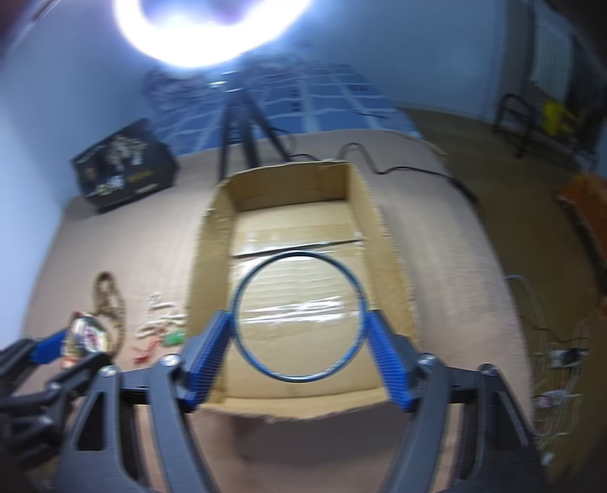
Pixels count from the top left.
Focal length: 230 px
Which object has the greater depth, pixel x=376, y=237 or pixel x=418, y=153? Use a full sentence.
Between pixel x=376, y=237 and pixel x=418, y=153, the object deeper in the scene is pixel x=418, y=153.

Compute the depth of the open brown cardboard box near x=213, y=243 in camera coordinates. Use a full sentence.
The range from the camera to the open brown cardboard box near x=213, y=243 is 239 mm.

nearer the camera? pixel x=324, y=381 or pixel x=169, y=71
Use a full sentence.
Between pixel x=169, y=71 and pixel x=324, y=381, the nearer to the camera turns out to be pixel x=324, y=381.

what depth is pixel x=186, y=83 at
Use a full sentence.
From the viewpoint of this photo, pixel x=186, y=83 is 724 mm away.

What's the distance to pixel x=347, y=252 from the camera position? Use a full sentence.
From where the picture was taken, pixel x=347, y=252 is about 257 mm away.

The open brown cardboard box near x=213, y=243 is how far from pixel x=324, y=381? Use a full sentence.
The actual distance between pixel x=324, y=381 and the open brown cardboard box near x=213, y=243 is close to 177 mm.

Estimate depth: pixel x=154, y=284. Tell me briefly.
Pixel x=154, y=284 lies at roughly 267 mm from the camera.

